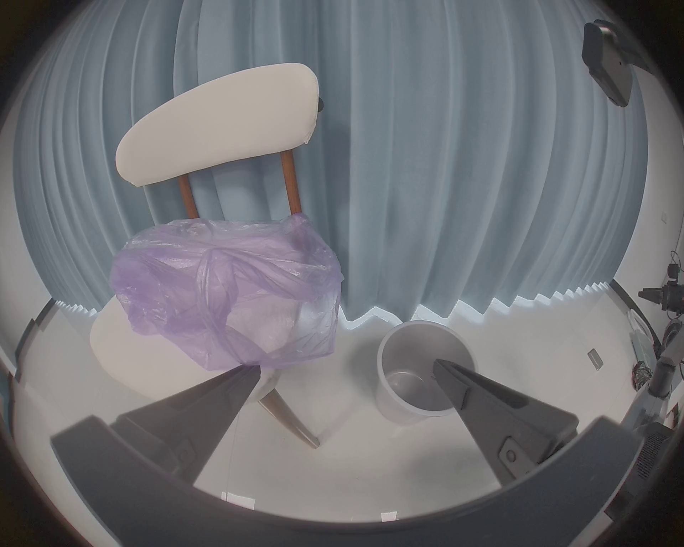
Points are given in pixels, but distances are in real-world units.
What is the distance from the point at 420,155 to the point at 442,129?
7.7 centimetres

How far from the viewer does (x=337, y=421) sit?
0.443 meters

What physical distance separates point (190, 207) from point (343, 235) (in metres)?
0.409

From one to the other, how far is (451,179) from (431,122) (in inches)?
6.75

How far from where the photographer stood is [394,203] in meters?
0.460

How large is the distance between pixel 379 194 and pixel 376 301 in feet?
1.308

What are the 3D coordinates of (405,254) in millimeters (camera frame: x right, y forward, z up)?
(185, 523, 59)

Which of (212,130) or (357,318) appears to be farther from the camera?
(357,318)

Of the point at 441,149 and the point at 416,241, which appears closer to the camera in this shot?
the point at 441,149

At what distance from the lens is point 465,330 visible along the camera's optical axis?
2.315ft

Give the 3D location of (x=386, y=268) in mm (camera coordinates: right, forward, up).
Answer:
(142, 584, 19)

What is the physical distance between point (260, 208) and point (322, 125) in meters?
0.287

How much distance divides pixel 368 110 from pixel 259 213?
1.294 ft

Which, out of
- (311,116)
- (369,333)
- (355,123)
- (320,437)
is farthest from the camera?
(369,333)

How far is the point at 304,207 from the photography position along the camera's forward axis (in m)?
0.425

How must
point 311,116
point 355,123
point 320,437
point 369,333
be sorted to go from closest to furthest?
point 311,116 < point 355,123 < point 320,437 < point 369,333

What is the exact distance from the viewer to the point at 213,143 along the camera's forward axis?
291mm

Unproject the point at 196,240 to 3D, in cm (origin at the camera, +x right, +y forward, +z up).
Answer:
(-26.4, 27.9, 6.2)

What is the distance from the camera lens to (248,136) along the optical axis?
0.934 feet

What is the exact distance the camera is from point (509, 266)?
1.733 feet

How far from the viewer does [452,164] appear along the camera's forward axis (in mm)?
403

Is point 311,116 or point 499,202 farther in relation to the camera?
point 499,202

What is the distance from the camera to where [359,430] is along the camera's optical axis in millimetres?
423
